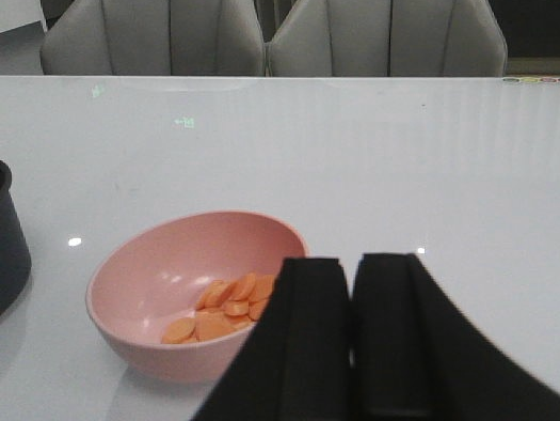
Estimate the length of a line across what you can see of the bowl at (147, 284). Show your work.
Real size ≈ 12.7 cm
Edge pixels: (130, 363), (236, 211)
Size in pixels = sqrt((236 - 130)^2 + (363 - 211)^2) = 185 px
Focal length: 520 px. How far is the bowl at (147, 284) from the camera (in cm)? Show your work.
Depth = focal length * real size / size in pixels = 520 * 12.7 / 185 = 35.7 cm
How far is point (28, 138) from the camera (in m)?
0.689
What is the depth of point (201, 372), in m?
0.293
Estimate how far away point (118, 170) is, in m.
0.596
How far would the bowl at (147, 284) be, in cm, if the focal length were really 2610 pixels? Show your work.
Depth = focal length * real size / size in pixels = 2610 * 12.7 / 185 = 179.2 cm
